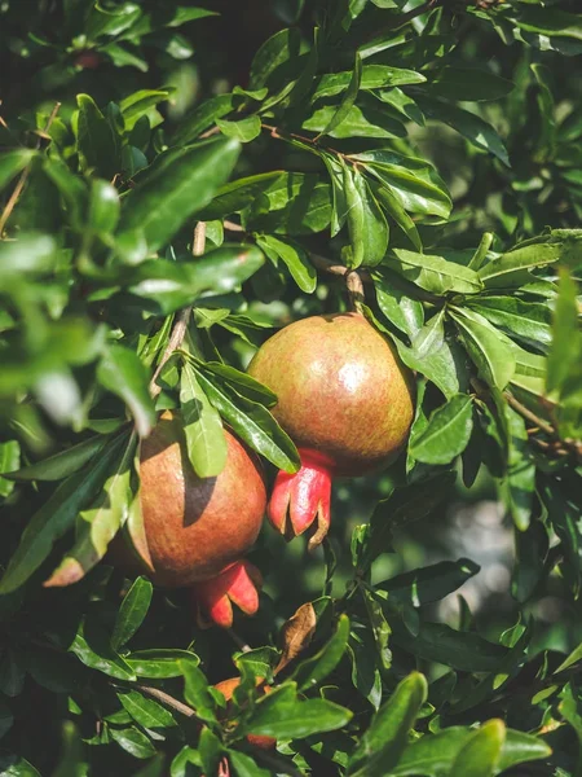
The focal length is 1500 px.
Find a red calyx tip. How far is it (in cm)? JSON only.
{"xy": [303, 499], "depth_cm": 66.2}
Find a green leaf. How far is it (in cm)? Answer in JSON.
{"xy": [452, 743], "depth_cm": 59.5}
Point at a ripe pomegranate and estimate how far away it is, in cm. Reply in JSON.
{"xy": [331, 411], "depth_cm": 64.4}
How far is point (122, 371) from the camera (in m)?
0.539
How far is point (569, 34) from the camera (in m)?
0.717
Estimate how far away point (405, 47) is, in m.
0.718
